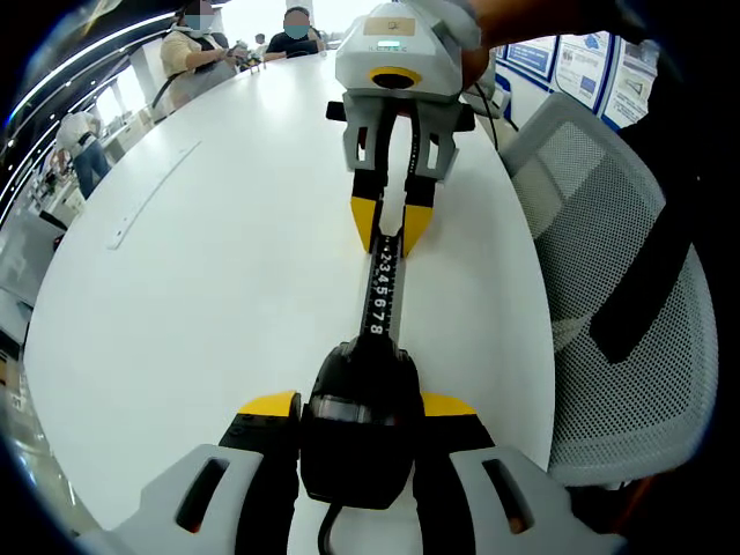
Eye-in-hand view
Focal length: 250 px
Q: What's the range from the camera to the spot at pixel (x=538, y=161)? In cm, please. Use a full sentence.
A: From where the picture was taken, the spot at pixel (x=538, y=161) is about 25.8 centimetres away.
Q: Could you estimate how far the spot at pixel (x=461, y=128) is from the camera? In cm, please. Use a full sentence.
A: The z-distance from the camera to the spot at pixel (x=461, y=128) is 14.8 centimetres.
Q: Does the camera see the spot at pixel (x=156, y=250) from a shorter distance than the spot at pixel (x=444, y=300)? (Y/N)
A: N
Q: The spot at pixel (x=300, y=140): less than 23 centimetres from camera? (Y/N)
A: N
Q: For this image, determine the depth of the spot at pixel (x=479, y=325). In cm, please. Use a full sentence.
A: The distance between the lens and the spot at pixel (x=479, y=325) is 18.1 centimetres.
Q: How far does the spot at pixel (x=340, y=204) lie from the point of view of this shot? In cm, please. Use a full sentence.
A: The z-distance from the camera to the spot at pixel (x=340, y=204) is 24.9 centimetres.
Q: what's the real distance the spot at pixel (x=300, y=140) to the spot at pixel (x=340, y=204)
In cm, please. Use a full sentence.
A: The spot at pixel (x=300, y=140) and the spot at pixel (x=340, y=204) sit about 18.0 centimetres from each other.
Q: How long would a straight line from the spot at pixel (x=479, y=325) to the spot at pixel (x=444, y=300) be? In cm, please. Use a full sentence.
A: The spot at pixel (x=444, y=300) lies at a distance from the spot at pixel (x=479, y=325) of about 3.6 centimetres.
